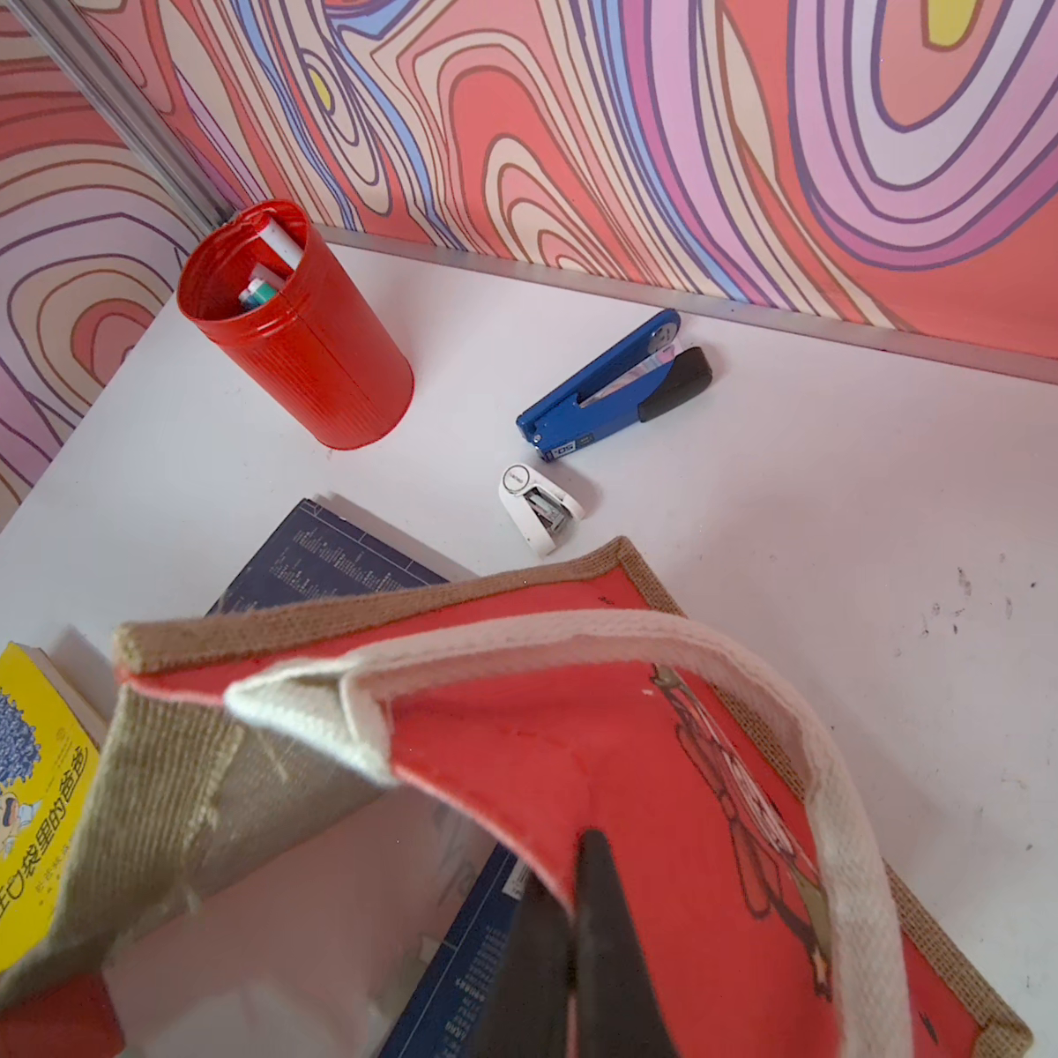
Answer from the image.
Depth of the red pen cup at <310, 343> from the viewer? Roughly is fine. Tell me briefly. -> The red pen cup at <310, 343> appears at a camera distance of 0.43 m.
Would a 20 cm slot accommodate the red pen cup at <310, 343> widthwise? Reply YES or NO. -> YES
